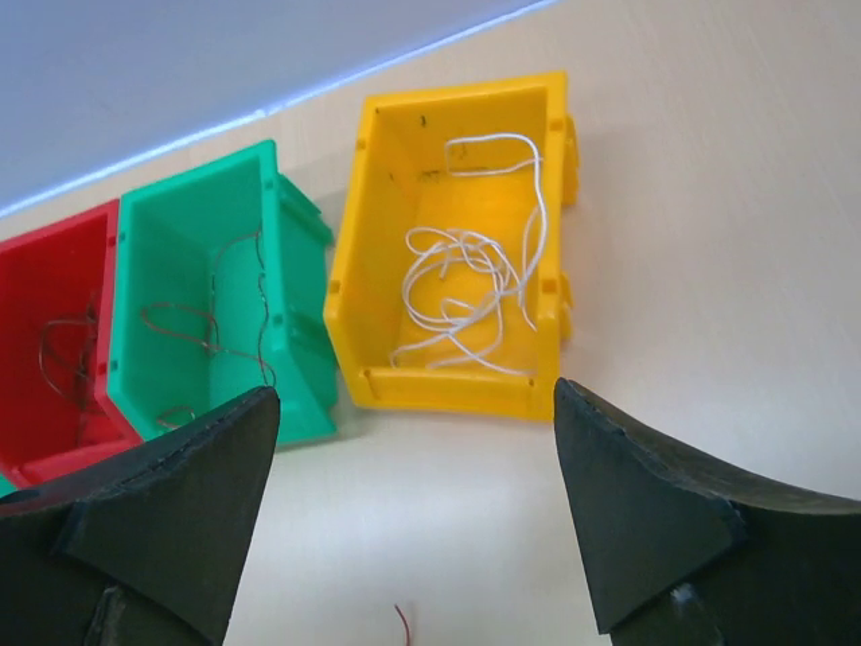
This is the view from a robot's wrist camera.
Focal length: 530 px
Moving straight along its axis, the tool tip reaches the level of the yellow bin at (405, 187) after 8.4 inches.
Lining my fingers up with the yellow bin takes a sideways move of 0.5 inches left.
